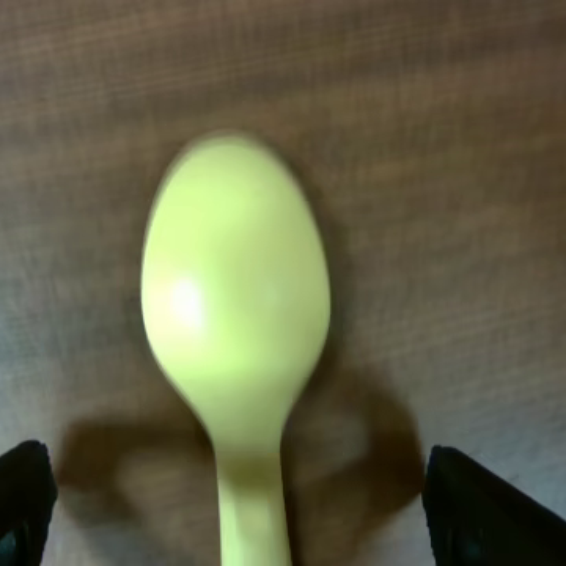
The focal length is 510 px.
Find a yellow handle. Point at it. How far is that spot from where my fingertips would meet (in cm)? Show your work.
Where the fingertips would meet: pixel (236, 468), depth ≈ 9.5 cm
Yellow handle: pixel (250, 489), depth ≈ 9.6 cm
Ahead = object depth - fingertip depth = 9.6 - 9.5 = 0.1 cm
Right of the fingertips ≈ 0.3 cm
Down from the fingertips ≈ 0.5 cm
Straight-line distance = √(ahead² + right² + down²) = √(0.1² + 0.3² + 0.5²) = 0.6 cm
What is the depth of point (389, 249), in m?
0.100
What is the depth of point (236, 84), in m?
0.100
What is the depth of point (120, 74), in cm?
10.0
